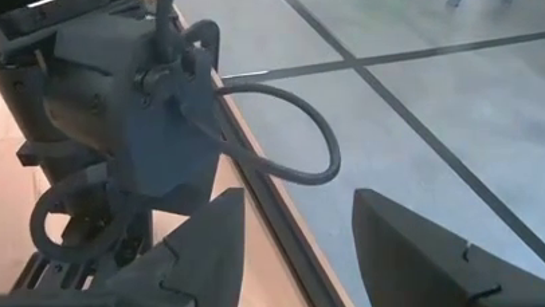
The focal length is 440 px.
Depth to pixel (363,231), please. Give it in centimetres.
10 cm
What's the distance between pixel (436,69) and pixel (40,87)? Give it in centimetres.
241 cm
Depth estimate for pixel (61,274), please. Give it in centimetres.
25 cm
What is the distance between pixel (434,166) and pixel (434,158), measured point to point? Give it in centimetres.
5 cm
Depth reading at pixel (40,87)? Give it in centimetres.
22 cm
